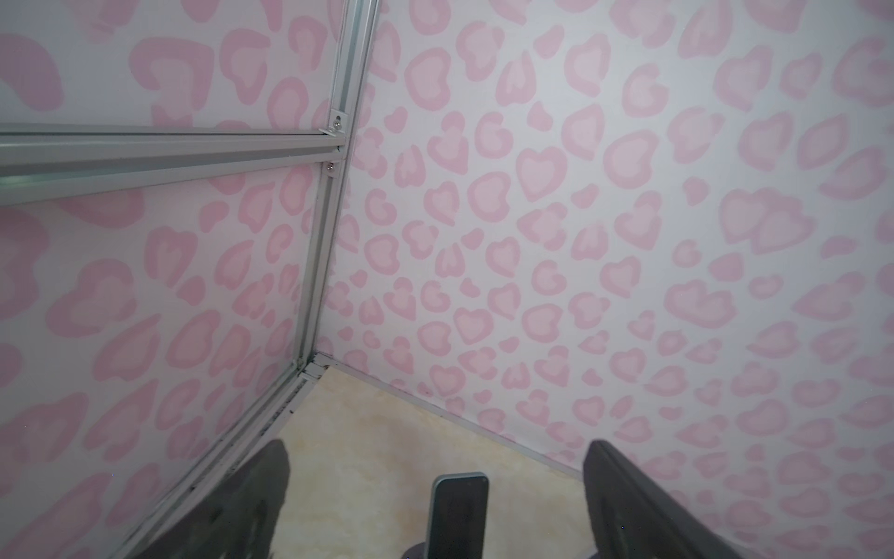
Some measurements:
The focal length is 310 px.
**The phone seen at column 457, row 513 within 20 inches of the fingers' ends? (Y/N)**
Y

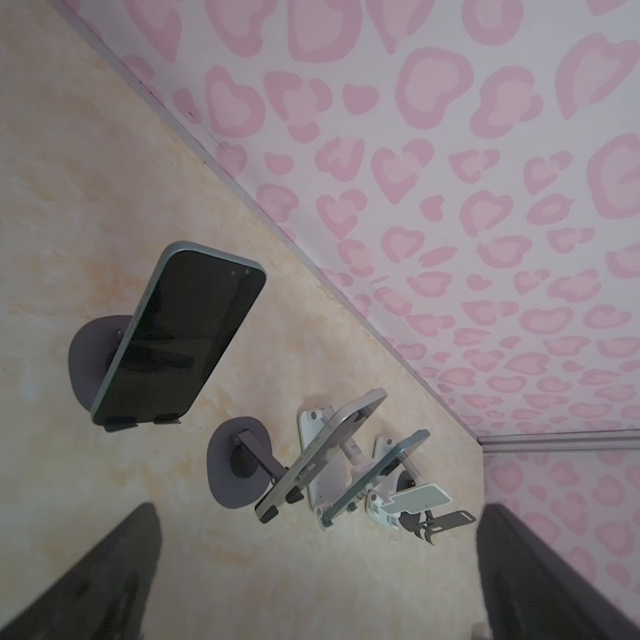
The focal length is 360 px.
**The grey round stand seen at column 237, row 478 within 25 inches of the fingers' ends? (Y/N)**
Y

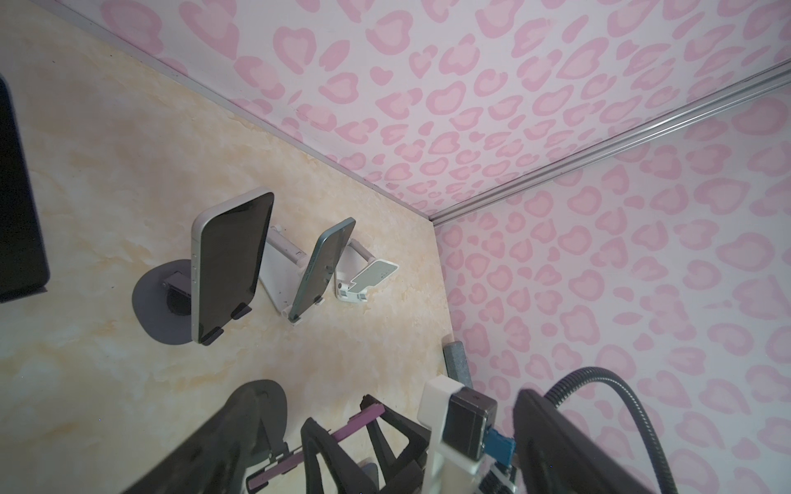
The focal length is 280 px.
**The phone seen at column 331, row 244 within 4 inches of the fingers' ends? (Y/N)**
N

